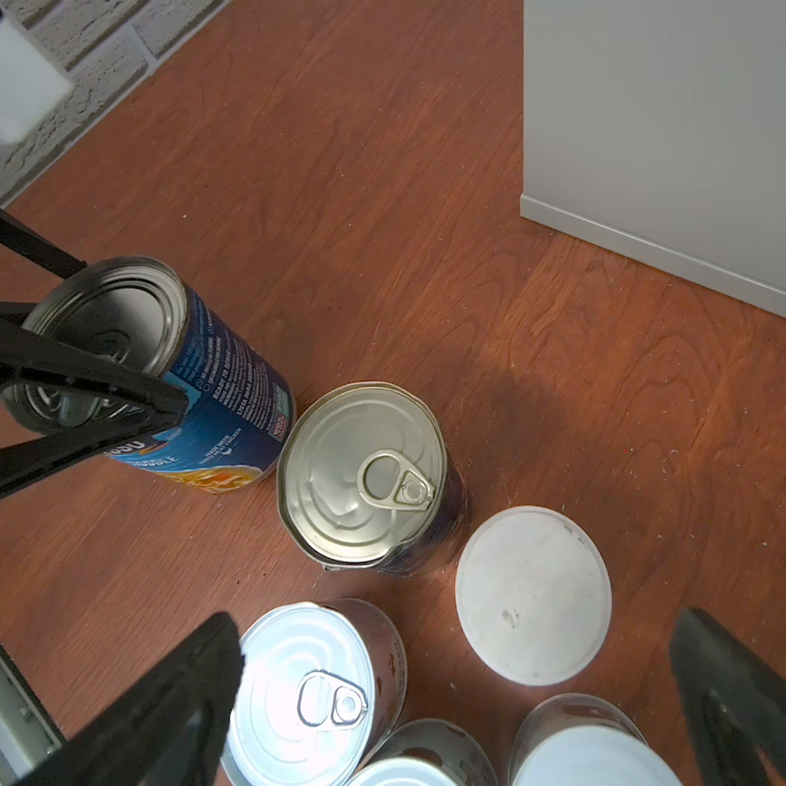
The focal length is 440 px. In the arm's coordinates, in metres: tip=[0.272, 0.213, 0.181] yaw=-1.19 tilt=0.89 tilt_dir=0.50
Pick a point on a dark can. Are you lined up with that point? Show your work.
Dark can: at (361, 469)
Spot straight below the gripper: (484, 612)
Offset right in the image ≈ -0.047 m
Offset up in the image ≈ 0.051 m
Image right, in the arm's axes = (cos(yaw), sin(yaw)) = (cos(-1.19), sin(-1.19)) = (0.372, -0.928)
Image up, in the arm's axes = (-sin(yaw), cos(yaw)) = (0.928, 0.372)
Move = offset right × image right + offset up × image up = -0.047 × (0.372, -0.928) + 0.051 × (0.928, 0.372) = (0.030, 0.063) m
New position = tip + move = (0.272, 0.213) + (0.030, 0.063) = (0.302, 0.276) m
Distance to move = √(0.030² + 0.063²) = 0.070 m
Lined up (within 0.02 m)? 0.070 ≥ 0.02, so no
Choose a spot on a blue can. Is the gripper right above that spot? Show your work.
Blue can: at (232, 401)
Spot straight below the gripper: (484, 612)
Offset right in the image ≈ -0.126 m
Offset up in the image ≈ 0.092 m
Image right, in the arm's axes = (cos(yaw), sin(yaw)) = (cos(-1.19), sin(-1.19)) = (0.372, -0.928)
Image up, in the arm's axes = (-sin(yaw), cos(yaw)) = (0.928, 0.372)
Move = offset right × image right + offset up × image up = -0.126 × (0.372, -0.928) + 0.092 × (0.928, 0.372) = (0.039, 0.151) m
New position = tip + move = (0.272, 0.213) + (0.039, 0.151) = (0.311, 0.364) m
Distance to move = √(0.039² + 0.151²) = 0.156 m
Lined up (within 0.02 m)? 0.156 ≥ 0.02, so no
